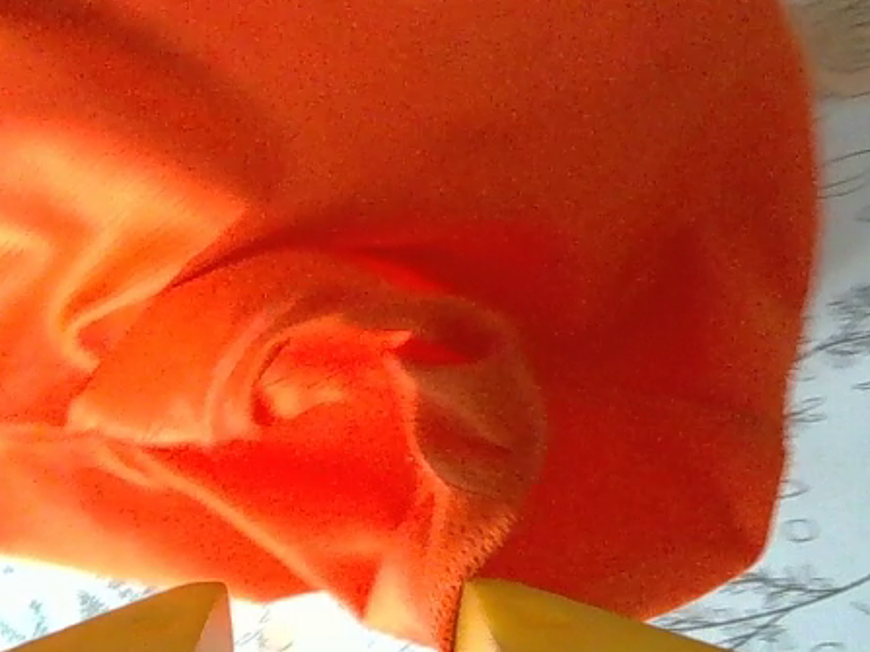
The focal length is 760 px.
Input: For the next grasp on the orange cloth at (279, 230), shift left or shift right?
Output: left
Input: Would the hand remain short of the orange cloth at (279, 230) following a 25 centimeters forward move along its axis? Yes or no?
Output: no
